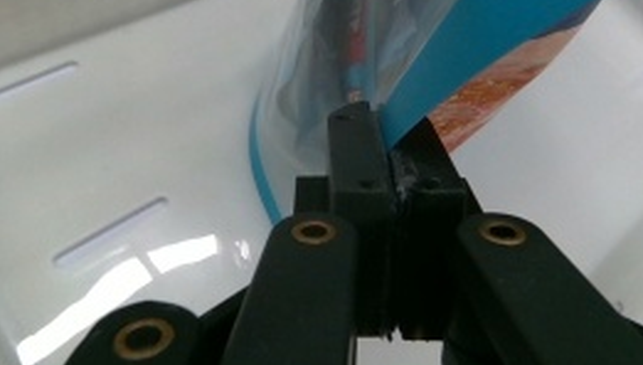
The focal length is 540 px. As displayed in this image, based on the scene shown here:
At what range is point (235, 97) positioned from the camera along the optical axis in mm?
184

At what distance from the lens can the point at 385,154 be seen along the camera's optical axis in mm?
93

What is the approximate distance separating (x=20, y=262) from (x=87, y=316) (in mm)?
23

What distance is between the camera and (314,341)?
0.186ft

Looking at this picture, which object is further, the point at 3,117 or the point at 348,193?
the point at 3,117

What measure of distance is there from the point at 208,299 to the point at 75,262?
3.8 cm

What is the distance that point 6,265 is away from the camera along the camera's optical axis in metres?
0.145

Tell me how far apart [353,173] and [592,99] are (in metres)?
0.190

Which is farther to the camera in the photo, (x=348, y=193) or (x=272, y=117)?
(x=272, y=117)

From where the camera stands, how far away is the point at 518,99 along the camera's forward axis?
0.723ft

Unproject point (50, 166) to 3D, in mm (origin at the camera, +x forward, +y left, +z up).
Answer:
(158, 80, 5)

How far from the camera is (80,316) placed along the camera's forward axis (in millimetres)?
147

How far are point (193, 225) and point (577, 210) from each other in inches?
5.71

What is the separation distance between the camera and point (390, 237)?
0.267ft

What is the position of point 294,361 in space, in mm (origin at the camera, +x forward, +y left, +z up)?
(54, 3, -18)

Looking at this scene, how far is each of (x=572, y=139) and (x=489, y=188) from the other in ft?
0.167

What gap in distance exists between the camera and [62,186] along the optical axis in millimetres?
157

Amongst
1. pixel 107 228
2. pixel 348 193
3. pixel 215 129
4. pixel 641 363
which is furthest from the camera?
pixel 215 129

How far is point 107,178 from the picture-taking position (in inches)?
6.35

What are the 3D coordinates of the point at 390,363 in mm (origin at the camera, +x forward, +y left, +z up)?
(166, -21, -55)

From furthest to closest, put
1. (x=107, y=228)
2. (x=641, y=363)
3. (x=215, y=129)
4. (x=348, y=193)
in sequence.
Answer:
1. (x=215, y=129)
2. (x=107, y=228)
3. (x=348, y=193)
4. (x=641, y=363)

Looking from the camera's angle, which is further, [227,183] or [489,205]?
[489,205]

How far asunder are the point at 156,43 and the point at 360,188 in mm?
129
